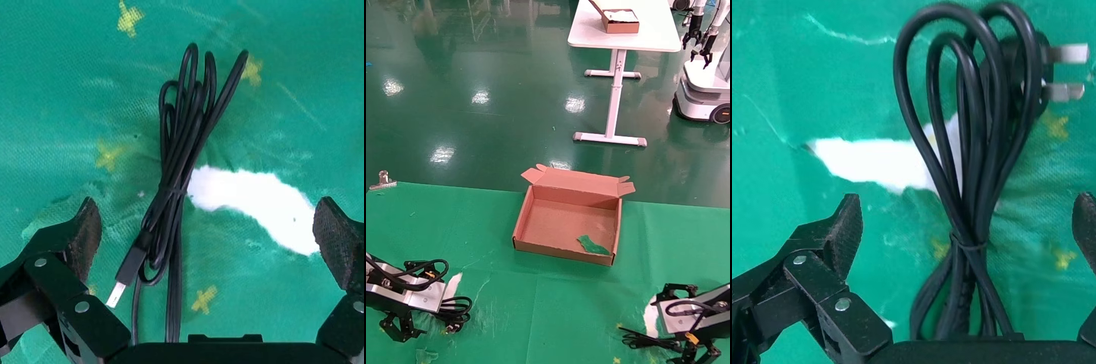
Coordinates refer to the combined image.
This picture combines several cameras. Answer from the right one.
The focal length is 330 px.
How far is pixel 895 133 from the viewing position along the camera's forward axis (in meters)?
0.181

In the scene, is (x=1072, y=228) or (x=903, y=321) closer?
(x=1072, y=228)

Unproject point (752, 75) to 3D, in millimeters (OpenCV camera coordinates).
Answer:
(-91, -61, 198)

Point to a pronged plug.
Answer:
(1069,54)

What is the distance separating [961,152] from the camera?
151 mm

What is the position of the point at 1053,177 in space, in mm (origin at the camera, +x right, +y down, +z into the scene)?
(69, -2, 158)

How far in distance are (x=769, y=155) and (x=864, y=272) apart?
93 millimetres

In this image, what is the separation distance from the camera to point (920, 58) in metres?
0.164

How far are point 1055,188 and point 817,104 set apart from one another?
0.446ft

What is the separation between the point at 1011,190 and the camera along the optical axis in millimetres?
165

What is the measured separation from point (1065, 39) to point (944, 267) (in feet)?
0.424

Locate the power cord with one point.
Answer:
[981, 152]

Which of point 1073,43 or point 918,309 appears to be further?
point 918,309

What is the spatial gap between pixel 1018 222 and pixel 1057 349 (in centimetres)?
10.4

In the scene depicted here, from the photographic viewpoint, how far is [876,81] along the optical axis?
0.176 meters

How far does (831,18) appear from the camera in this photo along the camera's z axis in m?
0.175

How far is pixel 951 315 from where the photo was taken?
6.96 inches

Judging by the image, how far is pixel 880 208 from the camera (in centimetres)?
19.7
